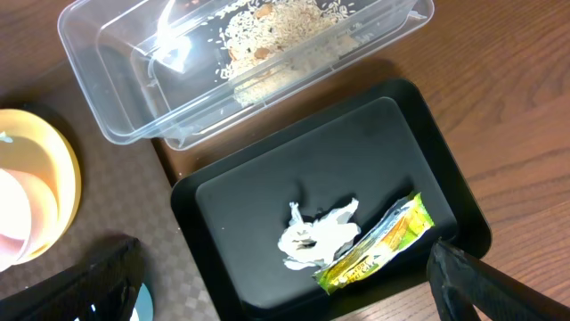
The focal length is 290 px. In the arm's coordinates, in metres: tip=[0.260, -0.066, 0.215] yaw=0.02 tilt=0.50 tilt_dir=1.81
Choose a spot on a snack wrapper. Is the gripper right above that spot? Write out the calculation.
Snack wrapper: at (378, 245)
Where the gripper would land: (308, 203)
Gap right in the image: about 0.071 m
Gap up in the image: about -0.039 m
Image right, in the arm's axes = (cos(yaw), sin(yaw)) = (cos(0.02), sin(0.02)) = (1.000, 0.020)
Image up, in the arm's axes = (-sin(yaw), cos(yaw)) = (-0.020, 1.000)
Move = gap right * image right + gap up * image up = 0.071 * (1.000, 0.020) + (-0.039) * (-0.020, 1.000) = (0.072, -0.038) m
Target = tip + move = (0.260, -0.066) + (0.072, -0.038) = (0.332, -0.104) m
Distance to move = sqrt(0.072^2 + (-0.038)^2) = 0.081 m
Lined up (within 0.02 m)? 0.081 >= 0.02, so no
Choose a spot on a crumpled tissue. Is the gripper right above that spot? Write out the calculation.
Crumpled tissue: at (317, 236)
Where the gripper would land: (308, 203)
Gap right in the image: about 0.010 m
Gap up in the image: about -0.033 m
Image right, in the arm's axes = (cos(yaw), sin(yaw)) = (cos(0.02), sin(0.02)) = (1.000, 0.020)
Image up, in the arm's axes = (-sin(yaw), cos(yaw)) = (-0.020, 1.000)
Move = gap right * image right + gap up * image up = 0.010 * (1.000, 0.020) + (-0.033) * (-0.020, 1.000) = (0.011, -0.033) m
Target = tip + move = (0.260, -0.066) + (0.011, -0.033) = (0.271, -0.099) m
Distance to move = sqrt(0.011^2 + (-0.033)^2) = 0.035 m
Lined up (within 0.02 m)? 0.035 >= 0.02, so no
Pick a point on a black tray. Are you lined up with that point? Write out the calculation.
Black tray: at (266, 178)
Where the gripper would land: (308, 203)
Gap right in the image: about -0.045 m
Gap up in the image: about 0.027 m
Image right, in the arm's axes = (cos(yaw), sin(yaw)) = (cos(0.02), sin(0.02)) = (1.000, 0.020)
Image up, in the arm's axes = (-sin(yaw), cos(yaw)) = (-0.020, 1.000)
Move = gap right * image right + gap up * image up = -0.045 * (1.000, 0.020) + 0.027 * (-0.020, 1.000) = (-0.046, 0.026) m
Target = tip + move = (0.260, -0.066) + (-0.046, 0.026) = (0.214, -0.040) m
Distance to move = sqrt((-0.046)^2 + 0.026^2) = 0.053 m
Lined up (within 0.02 m)? 0.053 >= 0.02, so no
